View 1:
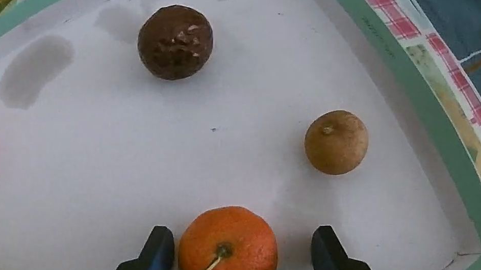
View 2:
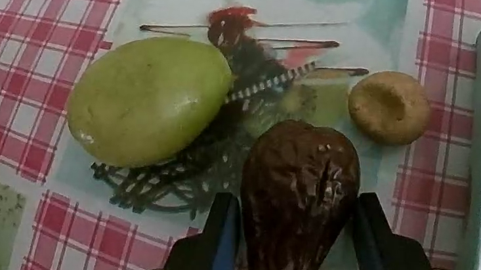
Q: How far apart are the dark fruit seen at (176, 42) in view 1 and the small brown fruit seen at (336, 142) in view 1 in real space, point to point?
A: 3.0 in
